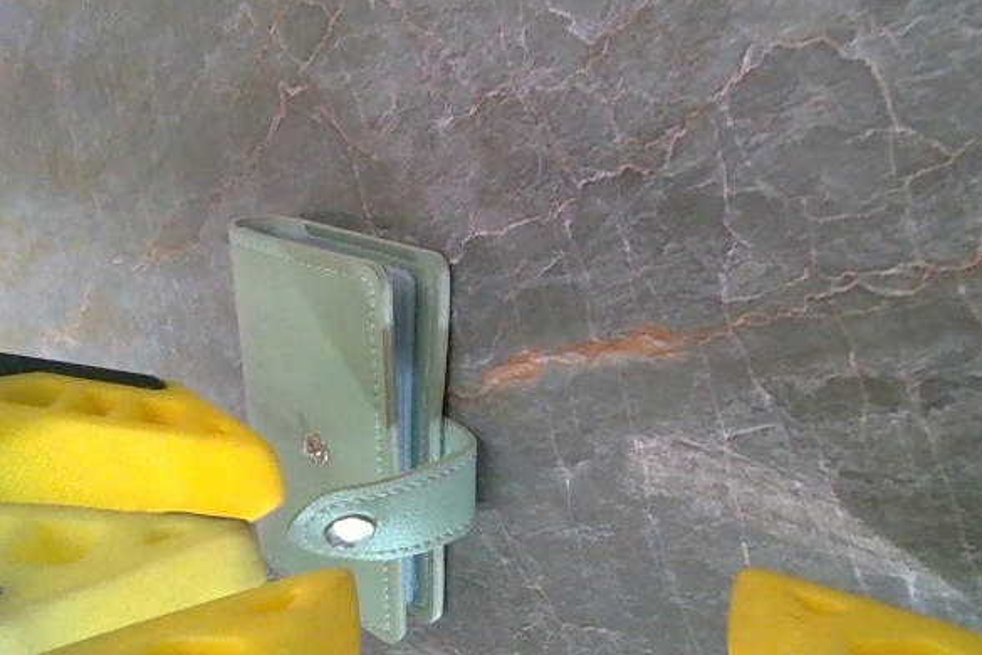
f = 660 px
Question: How big is the sideways gap from the hand to the credit cards at (403, 410), and which way? Roughly is fine.
Answer: left: 3 cm

Question: Quick one: depth of the credit cards at (403, 410)? Roughly is fine.
Answer: ~15 cm

